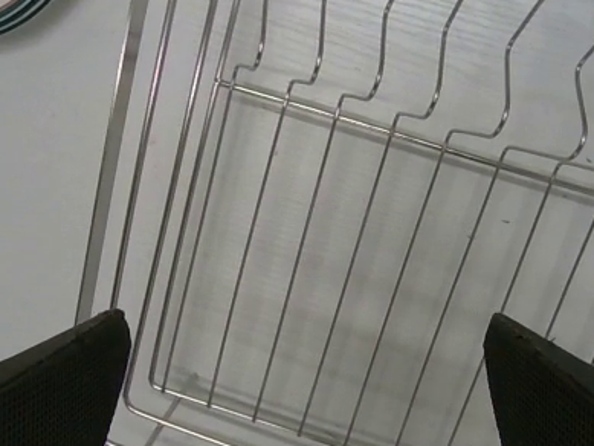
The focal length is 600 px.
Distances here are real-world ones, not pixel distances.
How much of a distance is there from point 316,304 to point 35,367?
0.925ft

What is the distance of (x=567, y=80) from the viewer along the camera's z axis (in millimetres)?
329

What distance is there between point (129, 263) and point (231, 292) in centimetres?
7.1

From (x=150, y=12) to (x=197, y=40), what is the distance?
33 mm

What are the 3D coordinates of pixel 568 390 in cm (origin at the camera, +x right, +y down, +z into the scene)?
(4.4, 2.7, 9.3)

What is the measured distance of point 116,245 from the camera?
39.7 cm

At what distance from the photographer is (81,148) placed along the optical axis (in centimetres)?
38.8

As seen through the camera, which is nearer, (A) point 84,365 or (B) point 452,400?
(A) point 84,365

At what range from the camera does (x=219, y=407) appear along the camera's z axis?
1.316ft

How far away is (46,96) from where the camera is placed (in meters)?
0.386

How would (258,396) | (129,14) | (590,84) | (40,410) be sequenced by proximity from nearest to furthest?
1. (40,410)
2. (590,84)
3. (129,14)
4. (258,396)

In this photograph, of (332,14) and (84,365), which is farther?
(332,14)

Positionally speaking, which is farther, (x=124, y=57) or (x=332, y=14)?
(x=124, y=57)

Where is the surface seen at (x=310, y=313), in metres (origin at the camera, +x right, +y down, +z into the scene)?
(0.009, 0.058, 0.381)

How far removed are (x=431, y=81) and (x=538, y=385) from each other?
0.263 meters

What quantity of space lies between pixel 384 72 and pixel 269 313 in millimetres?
165

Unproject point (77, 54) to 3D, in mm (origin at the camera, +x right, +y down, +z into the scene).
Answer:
(-134, -102, 377)

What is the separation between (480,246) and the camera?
35.4 cm

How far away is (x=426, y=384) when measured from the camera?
0.376 metres

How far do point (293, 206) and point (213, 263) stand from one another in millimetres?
65

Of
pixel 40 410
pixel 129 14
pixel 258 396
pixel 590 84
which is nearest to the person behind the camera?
pixel 40 410

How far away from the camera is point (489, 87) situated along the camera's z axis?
33.8cm

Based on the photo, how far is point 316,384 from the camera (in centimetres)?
38.9
